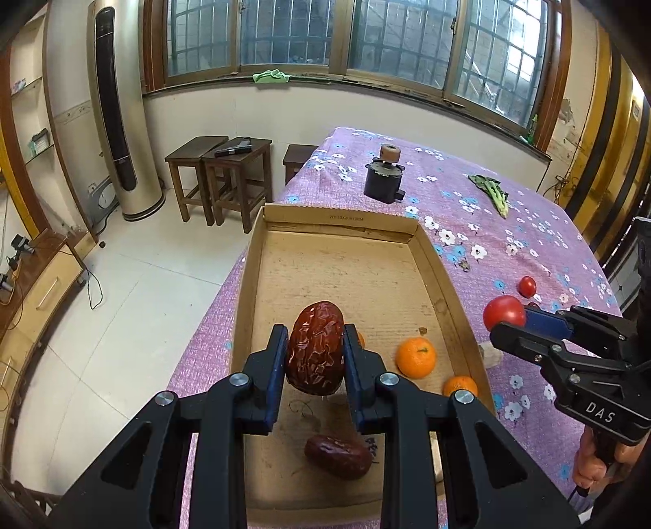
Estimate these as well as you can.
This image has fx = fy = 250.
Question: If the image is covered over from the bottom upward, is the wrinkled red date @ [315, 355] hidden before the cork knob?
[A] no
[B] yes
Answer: B

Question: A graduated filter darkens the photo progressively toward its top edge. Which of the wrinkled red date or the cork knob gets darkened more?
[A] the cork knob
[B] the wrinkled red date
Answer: A

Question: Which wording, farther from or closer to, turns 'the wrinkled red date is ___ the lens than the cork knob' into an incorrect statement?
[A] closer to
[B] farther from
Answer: B

